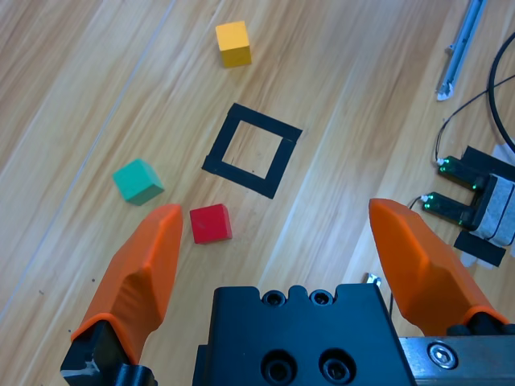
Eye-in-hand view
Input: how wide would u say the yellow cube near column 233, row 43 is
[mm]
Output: 39 mm
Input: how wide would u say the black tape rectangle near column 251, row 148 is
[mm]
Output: 101 mm
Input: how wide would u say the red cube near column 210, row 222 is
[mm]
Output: 45 mm
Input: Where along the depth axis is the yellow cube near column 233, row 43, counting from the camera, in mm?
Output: 406 mm
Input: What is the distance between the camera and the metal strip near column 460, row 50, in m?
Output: 0.422 m
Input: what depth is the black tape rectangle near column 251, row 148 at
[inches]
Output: 16.6 in
